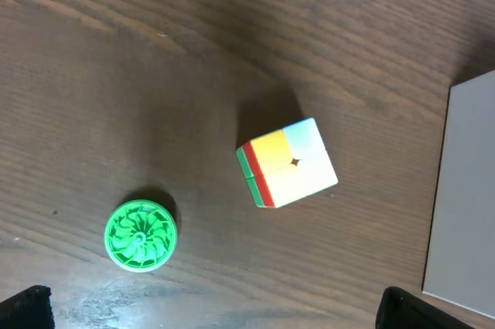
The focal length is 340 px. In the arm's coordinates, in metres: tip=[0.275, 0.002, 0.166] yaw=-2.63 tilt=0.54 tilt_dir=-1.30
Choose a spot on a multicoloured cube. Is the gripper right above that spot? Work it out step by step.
Multicoloured cube: at (283, 158)
Going straight down, the gripper lands at: (177, 242)
Offset right in the picture: about 0.068 m
Offset up in the picture: about 0.060 m
Picture right, in the arm's axes = (cos(yaw), sin(yaw)) = (cos(-2.63), sin(-2.63)) = (-0.872, -0.490)
Picture up, in the arm's axes = (-sin(yaw), cos(yaw)) = (0.490, -0.872)
Move = offset right * picture right + offset up * picture up = 0.068 * (-0.872, -0.490) + 0.060 * (0.490, -0.872) = (-0.030, -0.086) m
New position = tip + move = (0.275, 0.002) + (-0.030, -0.086) = (0.245, -0.084) m
Distance to move = sqrt((-0.030)^2 + (-0.086)^2) = 0.091 m
Lined up (within 0.02 m)? 0.091 >= 0.02, so no
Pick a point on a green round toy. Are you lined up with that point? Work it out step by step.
Green round toy: at (141, 229)
Going straight down, the gripper lands at: (177, 242)
Offset right in the picture: about -0.027 m
Offset up in the picture: about 0.012 m
Picture right, in the arm's axes = (cos(yaw), sin(yaw)) = (cos(-2.63), sin(-2.63)) = (-0.872, -0.490)
Picture up, in the arm's axes = (-sin(yaw), cos(yaw)) = (0.490, -0.872)
Move = offset right * picture right + offset up * picture up = -0.027 * (-0.872, -0.490) + 0.012 * (0.490, -0.872) = (0.029, 0.003) m
New position = tip + move = (0.275, 0.002) + (0.029, 0.003) = (0.304, 0.005) m
Distance to move = sqrt(0.029^2 + 0.003^2) = 0.029 m
Lined up (within 0.02 m)? 0.029 >= 0.02, so no
